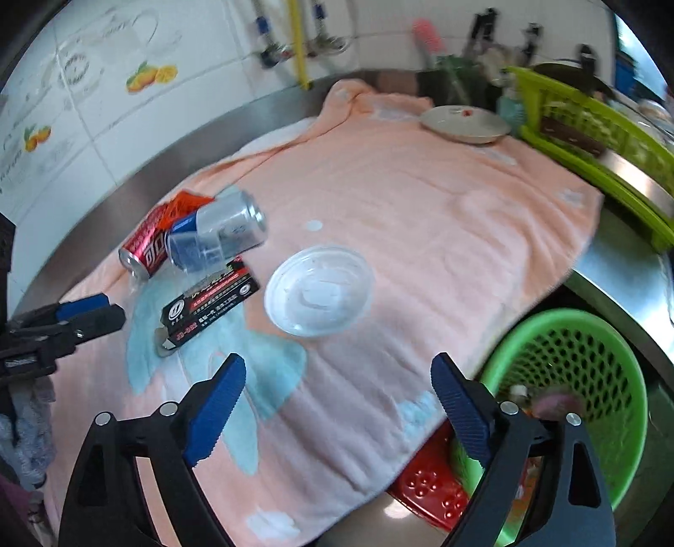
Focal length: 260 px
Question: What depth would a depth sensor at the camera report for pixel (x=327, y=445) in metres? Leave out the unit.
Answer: 0.155

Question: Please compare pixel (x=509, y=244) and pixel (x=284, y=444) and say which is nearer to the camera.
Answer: pixel (x=284, y=444)

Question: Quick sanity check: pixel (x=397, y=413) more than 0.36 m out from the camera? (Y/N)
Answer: N.

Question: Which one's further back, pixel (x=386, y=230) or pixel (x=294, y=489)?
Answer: pixel (x=386, y=230)

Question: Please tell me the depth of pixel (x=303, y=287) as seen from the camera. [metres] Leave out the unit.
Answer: 0.239

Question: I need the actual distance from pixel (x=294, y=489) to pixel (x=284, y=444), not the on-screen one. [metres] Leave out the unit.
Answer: 0.036

